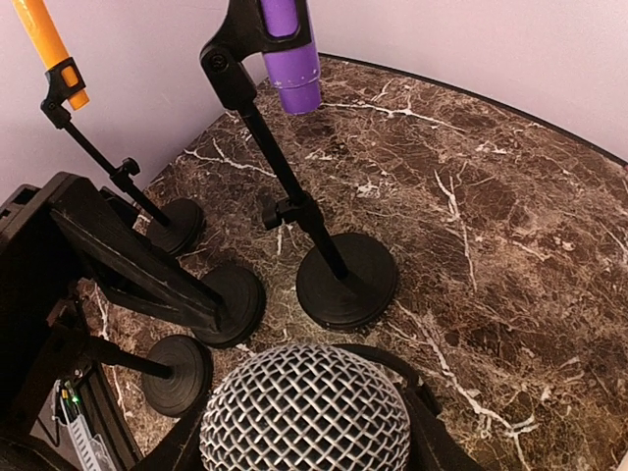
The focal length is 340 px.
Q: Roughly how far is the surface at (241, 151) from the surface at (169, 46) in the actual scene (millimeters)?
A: 279
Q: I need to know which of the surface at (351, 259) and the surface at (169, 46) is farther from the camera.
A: surface at (169, 46)
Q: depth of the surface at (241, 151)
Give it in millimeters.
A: 568
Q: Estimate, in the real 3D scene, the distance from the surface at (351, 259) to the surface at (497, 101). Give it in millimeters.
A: 368
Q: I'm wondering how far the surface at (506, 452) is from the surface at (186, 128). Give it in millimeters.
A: 769
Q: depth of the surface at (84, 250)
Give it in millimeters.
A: 115
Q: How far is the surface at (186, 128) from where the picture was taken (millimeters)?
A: 679
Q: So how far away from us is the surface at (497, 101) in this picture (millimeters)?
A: 454
